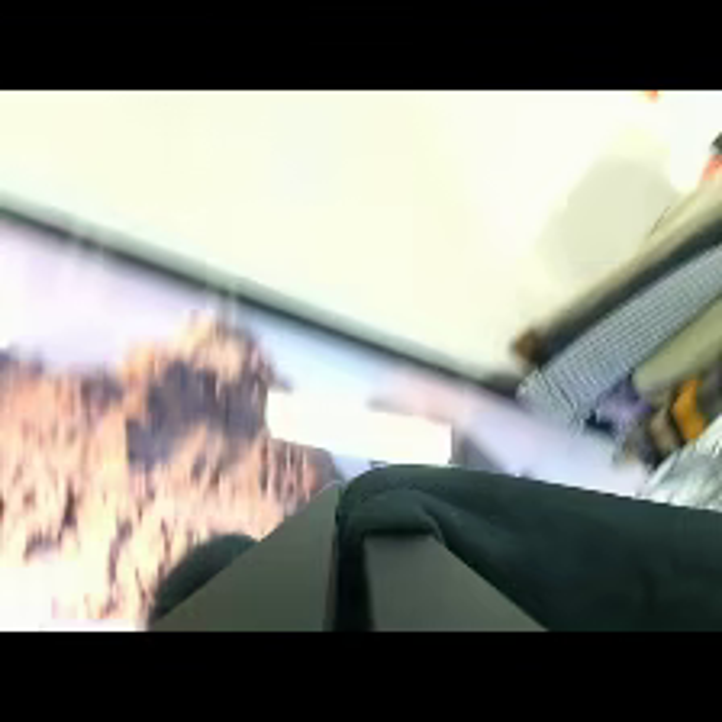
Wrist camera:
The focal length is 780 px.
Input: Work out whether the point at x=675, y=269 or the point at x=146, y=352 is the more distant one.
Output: The point at x=675, y=269
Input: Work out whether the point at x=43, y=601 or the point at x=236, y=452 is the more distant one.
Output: The point at x=236, y=452
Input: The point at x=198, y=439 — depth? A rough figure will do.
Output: 765mm
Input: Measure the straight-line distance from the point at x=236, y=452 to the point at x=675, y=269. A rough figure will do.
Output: 635mm
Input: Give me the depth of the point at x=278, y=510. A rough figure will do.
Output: 750mm
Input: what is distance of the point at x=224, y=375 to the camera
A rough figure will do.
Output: 844mm
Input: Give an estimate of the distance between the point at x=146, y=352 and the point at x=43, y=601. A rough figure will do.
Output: 282mm
